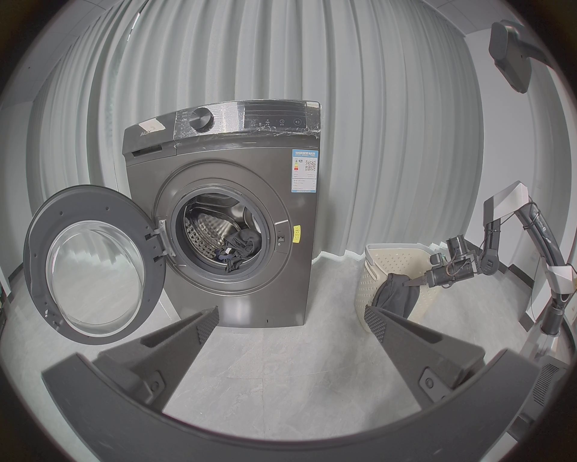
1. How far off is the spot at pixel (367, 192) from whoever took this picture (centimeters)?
approx. 103.0 centimeters
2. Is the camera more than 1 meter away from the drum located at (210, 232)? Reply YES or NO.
NO
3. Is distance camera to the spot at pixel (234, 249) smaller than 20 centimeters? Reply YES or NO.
NO
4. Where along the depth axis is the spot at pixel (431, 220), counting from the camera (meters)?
approx. 1.177 meters
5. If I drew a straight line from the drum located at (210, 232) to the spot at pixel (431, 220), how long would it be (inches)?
approx. 72.6 inches
